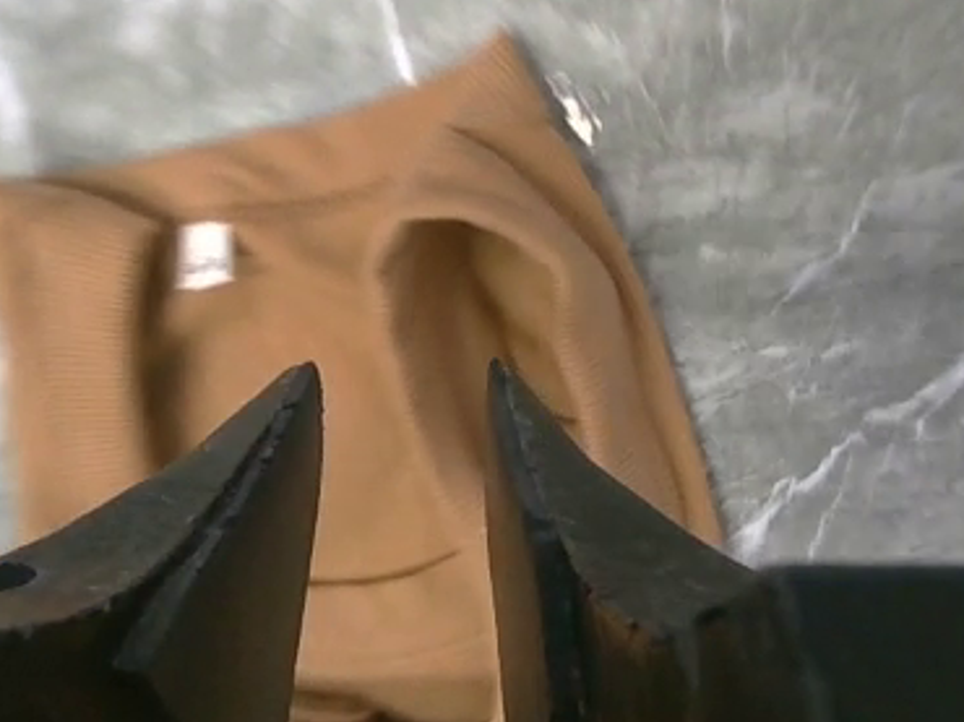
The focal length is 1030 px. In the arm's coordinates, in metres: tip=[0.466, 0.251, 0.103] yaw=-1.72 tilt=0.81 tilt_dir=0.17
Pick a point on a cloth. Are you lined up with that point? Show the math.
Cloth: at (423, 233)
Where the gripper would land, going straight down: (532, 312)
Gap right in the image ≈ -0.020 m
Gap up in the image ≈ 0.018 m
Image right, in the arm's axes = (cos(yaw), sin(yaw)) = (cos(-1.72), sin(-1.72)) = (-0.149, -0.989)
Image up, in the arm's axes = (-sin(yaw), cos(yaw)) = (0.989, -0.149)
Move = gap right · image right + gap up · image up = -0.020 · (-0.149, -0.989) + 0.018 · (0.989, -0.149) = (0.021, 0.017) m
Goal = tip + move = (0.466, 0.251) + (0.021, 0.017) = (0.487, 0.268) m
Distance to move = √(0.021² + 0.017²) = 0.027 m
Lined up (within 0.02 m)? 0.027 ≥ 0.02, so no
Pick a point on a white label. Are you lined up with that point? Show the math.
White label: at (201, 241)
Where the gripper would land, going straight down: (532, 312)
Gap right in the image ≈ -0.083 m
Gap up in the image ≈ 0.014 m
Image right, in the arm's axes = (cos(yaw), sin(yaw)) = (cos(-1.72), sin(-1.72)) = (-0.149, -0.989)
Image up, in the arm's axes = (-sin(yaw), cos(yaw)) = (0.989, -0.149)
Move = gap right · image right + gap up · image up = -0.083 · (-0.149, -0.989) + 0.014 · (0.989, -0.149) = (0.026, 0.080) m
Goal = tip + move = (0.466, 0.251) + (0.026, 0.080) = (0.492, 0.331) m
Distance to move = √(0.026² + 0.080²) = 0.084 m
Lined up (within 0.02 m)? 0.084 ≥ 0.02, so no
